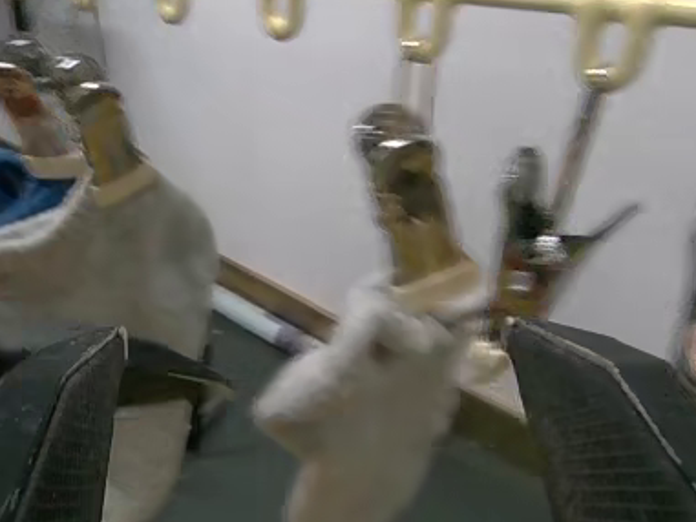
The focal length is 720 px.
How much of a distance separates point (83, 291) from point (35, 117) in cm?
6.3

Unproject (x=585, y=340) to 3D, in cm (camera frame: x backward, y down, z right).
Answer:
(-9.5, 1.0, 3.0)

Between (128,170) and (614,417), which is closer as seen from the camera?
(614,417)

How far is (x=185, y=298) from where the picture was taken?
0.272 metres

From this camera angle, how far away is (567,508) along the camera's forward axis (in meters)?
0.090

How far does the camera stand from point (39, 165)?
0.246 metres

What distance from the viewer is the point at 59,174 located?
24.6 centimetres

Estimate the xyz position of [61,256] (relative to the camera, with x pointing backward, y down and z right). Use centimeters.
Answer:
(-23.6, -0.2, -9.9)

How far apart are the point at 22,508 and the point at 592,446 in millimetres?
61

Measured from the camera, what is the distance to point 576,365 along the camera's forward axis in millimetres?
90

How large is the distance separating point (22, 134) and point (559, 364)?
206 mm

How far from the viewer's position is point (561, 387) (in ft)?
0.306

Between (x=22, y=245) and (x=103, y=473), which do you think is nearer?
(x=103, y=473)

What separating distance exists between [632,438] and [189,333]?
224 millimetres

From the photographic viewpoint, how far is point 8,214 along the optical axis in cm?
25.3

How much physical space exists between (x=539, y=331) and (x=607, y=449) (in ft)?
0.077

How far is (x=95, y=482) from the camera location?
3.25 inches

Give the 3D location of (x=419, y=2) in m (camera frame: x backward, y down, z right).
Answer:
(-0.220, -0.078, 0.021)

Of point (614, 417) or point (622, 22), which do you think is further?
point (622, 22)

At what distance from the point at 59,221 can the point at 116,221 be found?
1.9 centimetres

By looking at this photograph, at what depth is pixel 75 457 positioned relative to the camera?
75 mm
